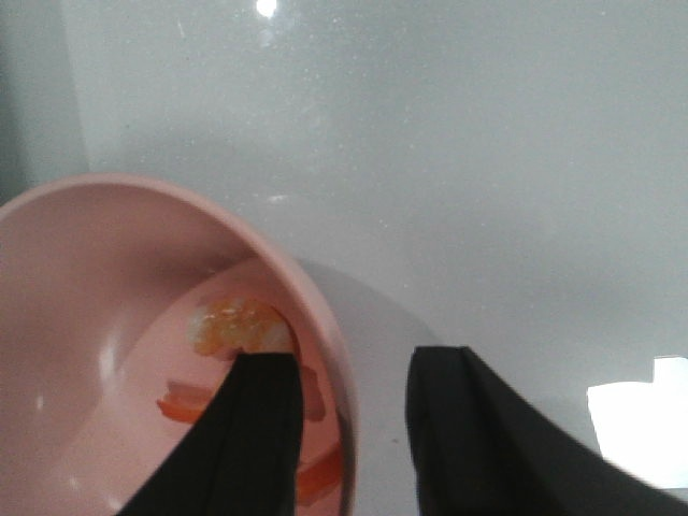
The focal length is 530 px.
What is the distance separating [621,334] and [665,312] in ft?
0.044

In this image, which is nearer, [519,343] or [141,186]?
[141,186]

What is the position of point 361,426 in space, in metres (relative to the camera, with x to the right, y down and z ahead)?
(0.007, 0.062, 0.181)

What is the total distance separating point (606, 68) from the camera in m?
0.158

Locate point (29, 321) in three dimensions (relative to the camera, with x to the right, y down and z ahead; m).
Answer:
(-0.097, 0.024, 0.166)

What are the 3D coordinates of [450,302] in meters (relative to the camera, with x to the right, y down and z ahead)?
(0.036, 0.019, 0.172)

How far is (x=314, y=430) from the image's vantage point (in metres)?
0.161

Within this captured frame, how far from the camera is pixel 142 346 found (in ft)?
0.625

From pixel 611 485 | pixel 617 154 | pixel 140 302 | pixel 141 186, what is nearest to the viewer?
pixel 611 485

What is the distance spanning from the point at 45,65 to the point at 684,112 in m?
0.228

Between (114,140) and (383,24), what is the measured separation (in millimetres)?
110

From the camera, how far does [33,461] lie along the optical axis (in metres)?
0.173

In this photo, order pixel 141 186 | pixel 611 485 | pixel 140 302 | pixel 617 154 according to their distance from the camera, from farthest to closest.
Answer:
1. pixel 140 302
2. pixel 617 154
3. pixel 141 186
4. pixel 611 485

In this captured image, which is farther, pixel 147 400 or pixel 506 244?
pixel 147 400

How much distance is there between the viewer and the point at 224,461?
0.077 metres

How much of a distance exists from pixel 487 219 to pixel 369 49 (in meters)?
0.069

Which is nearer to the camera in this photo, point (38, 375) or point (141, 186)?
point (141, 186)

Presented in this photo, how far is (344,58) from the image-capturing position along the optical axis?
7.12 inches

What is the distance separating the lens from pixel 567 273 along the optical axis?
0.162 meters

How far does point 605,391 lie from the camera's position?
0.524ft

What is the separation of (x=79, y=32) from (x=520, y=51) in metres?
0.166

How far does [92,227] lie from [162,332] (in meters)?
0.052

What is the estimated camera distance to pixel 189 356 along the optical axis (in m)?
0.187
